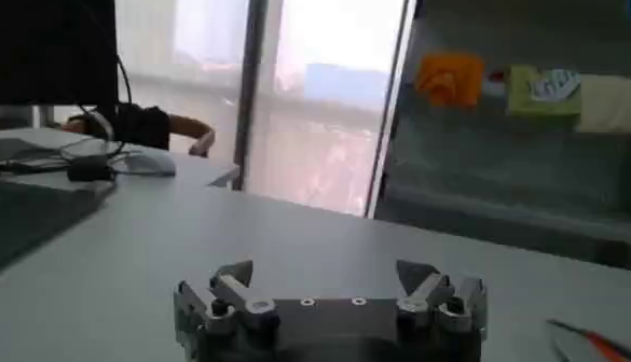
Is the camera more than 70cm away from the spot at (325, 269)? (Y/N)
N.
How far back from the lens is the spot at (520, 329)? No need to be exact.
38cm.
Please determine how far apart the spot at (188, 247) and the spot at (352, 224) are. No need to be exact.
27cm.
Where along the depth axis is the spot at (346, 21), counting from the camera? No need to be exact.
162cm.
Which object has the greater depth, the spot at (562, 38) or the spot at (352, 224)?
The spot at (562, 38).
